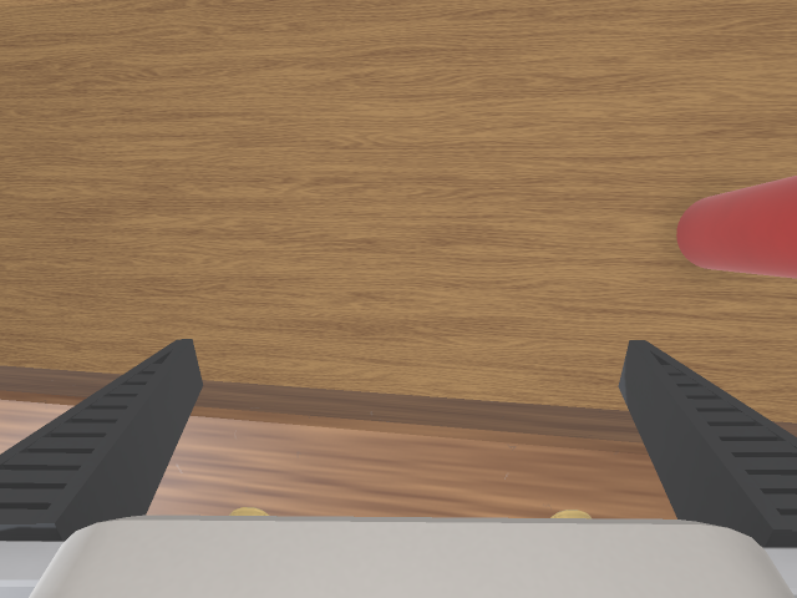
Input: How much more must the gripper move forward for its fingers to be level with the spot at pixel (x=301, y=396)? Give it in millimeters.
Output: Approximately 33 millimeters.
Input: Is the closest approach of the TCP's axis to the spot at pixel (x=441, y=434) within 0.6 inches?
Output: no
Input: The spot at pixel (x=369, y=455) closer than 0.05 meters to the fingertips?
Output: yes
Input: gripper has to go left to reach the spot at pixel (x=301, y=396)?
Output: yes
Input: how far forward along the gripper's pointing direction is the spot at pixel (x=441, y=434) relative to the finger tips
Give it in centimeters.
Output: 1 centimeter along the approach axis.
